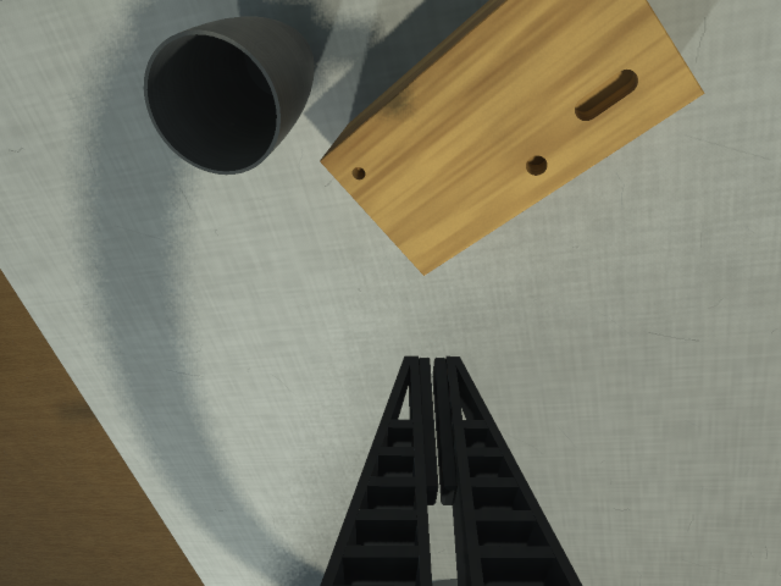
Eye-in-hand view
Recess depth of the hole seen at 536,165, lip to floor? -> about 1.2 cm
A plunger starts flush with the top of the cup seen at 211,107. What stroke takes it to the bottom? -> about 7.9 cm
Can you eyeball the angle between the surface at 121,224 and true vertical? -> about 90 deg
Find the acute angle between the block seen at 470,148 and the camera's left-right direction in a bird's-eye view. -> about 42 deg
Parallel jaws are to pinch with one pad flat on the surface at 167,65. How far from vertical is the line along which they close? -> about 89 deg
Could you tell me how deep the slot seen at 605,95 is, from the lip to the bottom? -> about 1.3 cm
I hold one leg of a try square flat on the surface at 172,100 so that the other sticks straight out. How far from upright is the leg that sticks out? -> about 88 deg
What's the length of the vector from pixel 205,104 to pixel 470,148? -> about 12.6 cm
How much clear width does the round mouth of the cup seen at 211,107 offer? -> about 5.4 cm
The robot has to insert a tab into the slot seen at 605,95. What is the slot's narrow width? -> about 1.0 cm
